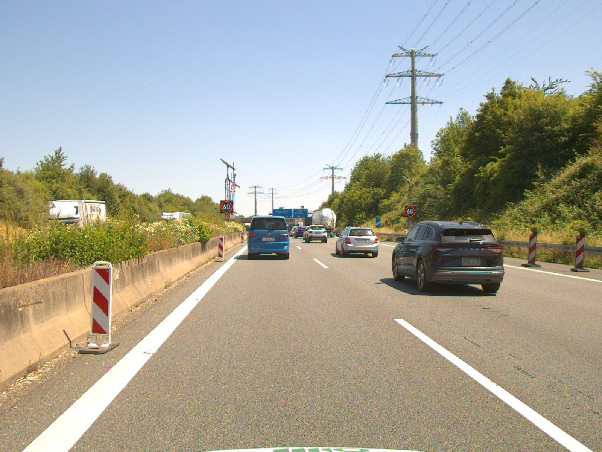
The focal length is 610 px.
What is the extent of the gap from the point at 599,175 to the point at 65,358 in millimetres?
35492

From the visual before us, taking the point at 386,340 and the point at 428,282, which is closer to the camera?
the point at 386,340

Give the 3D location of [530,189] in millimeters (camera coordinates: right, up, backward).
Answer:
(18437, 2825, -49224)

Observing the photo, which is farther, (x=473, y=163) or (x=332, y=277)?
(x=473, y=163)

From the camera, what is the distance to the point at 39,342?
21.3 ft

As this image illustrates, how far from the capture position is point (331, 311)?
10.7m

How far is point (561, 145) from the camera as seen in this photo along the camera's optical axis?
155ft

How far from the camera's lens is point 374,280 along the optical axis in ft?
55.7

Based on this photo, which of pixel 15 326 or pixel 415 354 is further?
pixel 415 354

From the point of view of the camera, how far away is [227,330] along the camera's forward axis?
28.8ft

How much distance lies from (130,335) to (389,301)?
5611 millimetres

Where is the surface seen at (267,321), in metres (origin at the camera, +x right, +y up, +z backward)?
(-0.52, -1.43, -9.57)

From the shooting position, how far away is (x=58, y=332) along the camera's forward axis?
7148 mm

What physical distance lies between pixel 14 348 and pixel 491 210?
48829 mm

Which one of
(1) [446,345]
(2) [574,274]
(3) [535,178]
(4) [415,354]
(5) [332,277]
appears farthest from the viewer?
(3) [535,178]

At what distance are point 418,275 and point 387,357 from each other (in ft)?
26.2

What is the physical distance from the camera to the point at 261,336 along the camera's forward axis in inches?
326

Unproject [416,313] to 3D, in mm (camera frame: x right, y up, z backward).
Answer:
(2011, -1455, -10605)

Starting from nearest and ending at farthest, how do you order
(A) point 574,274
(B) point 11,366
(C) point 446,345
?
(B) point 11,366
(C) point 446,345
(A) point 574,274

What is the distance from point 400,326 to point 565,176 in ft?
111

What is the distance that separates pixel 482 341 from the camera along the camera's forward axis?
8179mm

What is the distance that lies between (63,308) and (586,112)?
43328 mm

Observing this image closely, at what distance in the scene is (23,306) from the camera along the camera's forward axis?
20.6 ft
